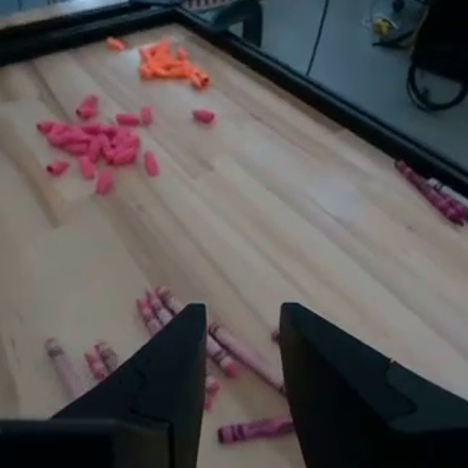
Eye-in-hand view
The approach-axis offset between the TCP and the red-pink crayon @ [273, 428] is 0.116 metres.
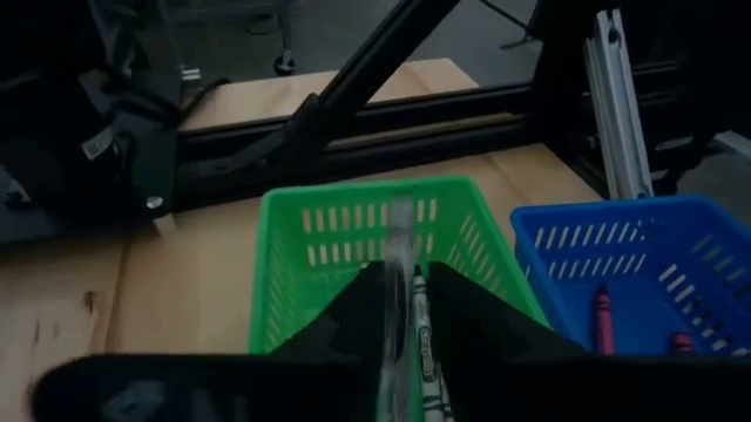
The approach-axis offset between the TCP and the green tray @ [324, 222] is 0.093 metres.
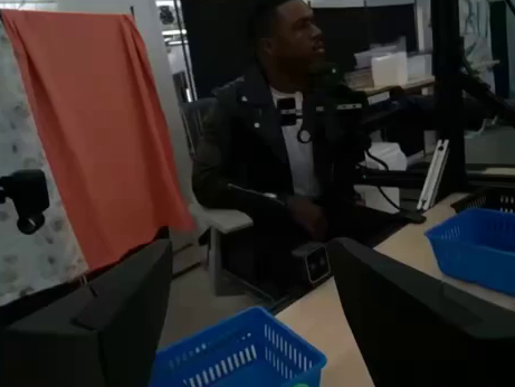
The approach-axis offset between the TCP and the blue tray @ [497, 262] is 0.242 metres.
